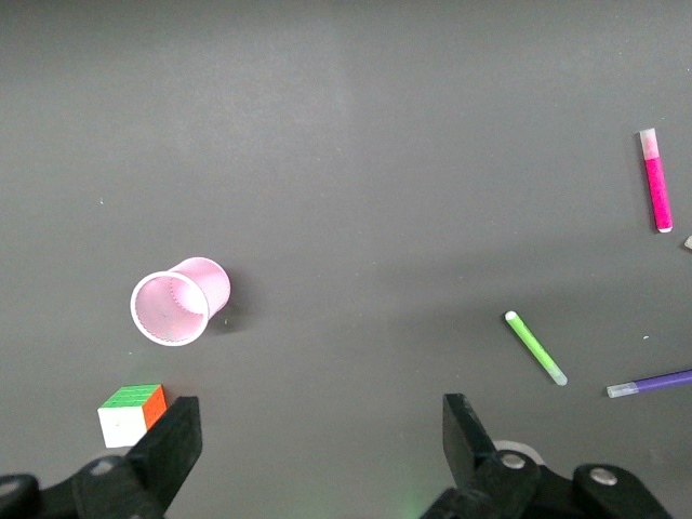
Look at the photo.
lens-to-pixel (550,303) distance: 56 cm
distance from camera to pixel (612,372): 58 cm
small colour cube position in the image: (132,413)
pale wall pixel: not in this picture
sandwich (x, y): can't see any sandwich
